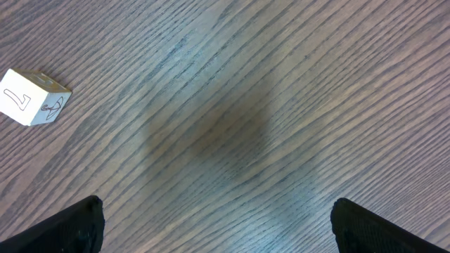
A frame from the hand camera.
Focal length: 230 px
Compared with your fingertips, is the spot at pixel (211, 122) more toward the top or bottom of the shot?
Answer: top
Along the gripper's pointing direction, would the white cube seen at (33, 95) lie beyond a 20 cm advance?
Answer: no
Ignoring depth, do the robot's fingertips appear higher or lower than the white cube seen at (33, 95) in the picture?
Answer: lower
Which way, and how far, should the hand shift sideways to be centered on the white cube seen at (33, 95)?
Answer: left: 135 mm
